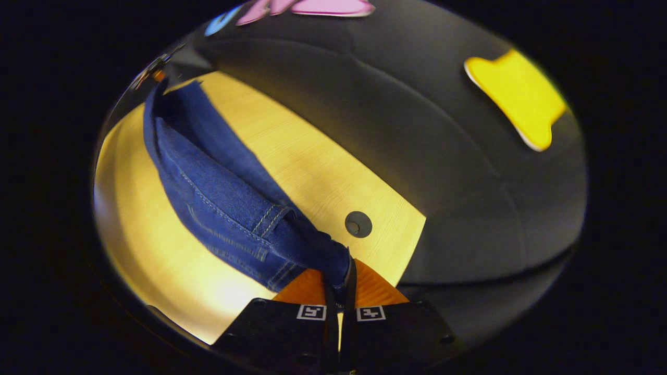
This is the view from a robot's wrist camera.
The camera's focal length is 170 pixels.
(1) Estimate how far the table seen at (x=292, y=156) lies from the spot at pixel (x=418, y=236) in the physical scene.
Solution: 33.2 cm
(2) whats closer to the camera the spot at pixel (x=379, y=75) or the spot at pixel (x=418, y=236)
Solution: The spot at pixel (x=379, y=75)
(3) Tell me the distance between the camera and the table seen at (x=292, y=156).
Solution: 30.4 cm
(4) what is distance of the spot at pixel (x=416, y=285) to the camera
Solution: 43.5 cm
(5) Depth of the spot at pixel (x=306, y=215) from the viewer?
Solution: 26.6 cm
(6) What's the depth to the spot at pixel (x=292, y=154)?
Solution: 30.7 cm
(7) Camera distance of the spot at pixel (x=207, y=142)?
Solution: 23.6 cm
